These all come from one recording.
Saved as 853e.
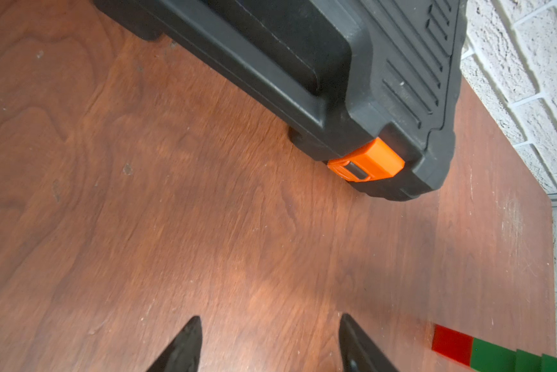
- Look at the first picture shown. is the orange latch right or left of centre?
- Right.
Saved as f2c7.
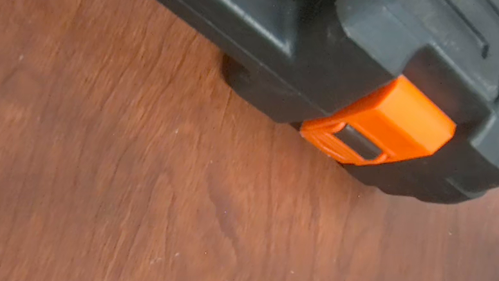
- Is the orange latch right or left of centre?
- Right.
